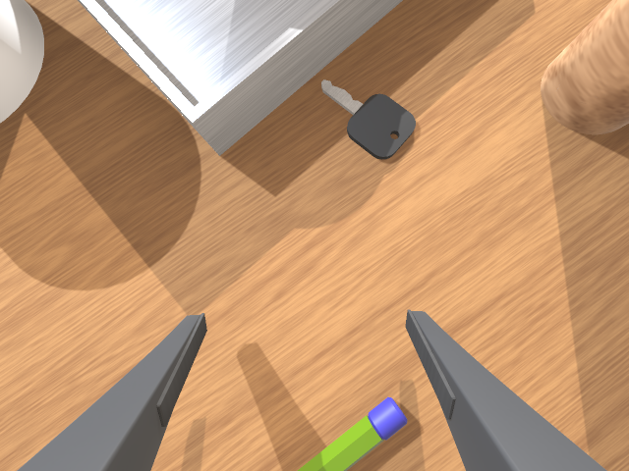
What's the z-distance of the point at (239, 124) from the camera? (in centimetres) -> 13.9 centimetres.
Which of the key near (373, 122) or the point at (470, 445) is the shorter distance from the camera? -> The point at (470, 445).
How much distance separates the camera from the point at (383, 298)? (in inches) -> 5.2 inches.
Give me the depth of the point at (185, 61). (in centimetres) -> 15.3 centimetres.
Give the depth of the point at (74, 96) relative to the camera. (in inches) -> 6.1 inches.
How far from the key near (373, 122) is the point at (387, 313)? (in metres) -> 0.083 metres.
